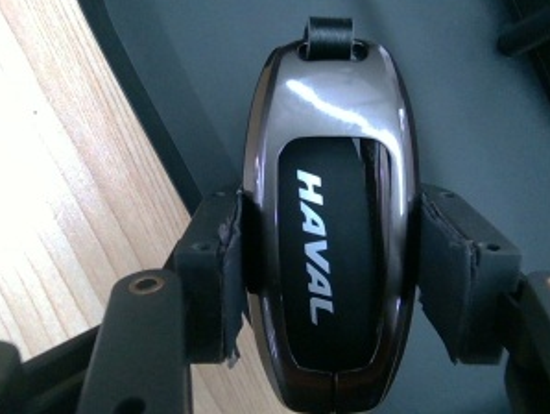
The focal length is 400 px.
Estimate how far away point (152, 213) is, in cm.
16.2
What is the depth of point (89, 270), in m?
0.162
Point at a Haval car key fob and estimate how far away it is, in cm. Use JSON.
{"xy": [329, 159], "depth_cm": 7.8}
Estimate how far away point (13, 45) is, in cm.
15.5
